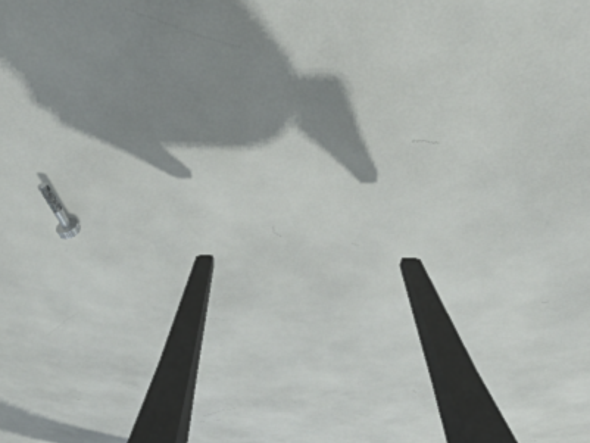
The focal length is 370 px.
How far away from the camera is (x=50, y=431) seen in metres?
0.396

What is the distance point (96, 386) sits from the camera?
0.304 metres

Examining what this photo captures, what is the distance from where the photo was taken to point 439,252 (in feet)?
0.591

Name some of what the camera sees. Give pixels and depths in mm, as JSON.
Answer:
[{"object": "bolt", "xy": [65, 222], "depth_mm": 155}]

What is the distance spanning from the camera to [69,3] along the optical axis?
96 millimetres

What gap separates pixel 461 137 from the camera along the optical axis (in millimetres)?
134

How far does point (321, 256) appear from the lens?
18.2 cm

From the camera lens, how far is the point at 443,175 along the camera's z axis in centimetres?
14.6

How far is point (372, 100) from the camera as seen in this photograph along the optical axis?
122 millimetres
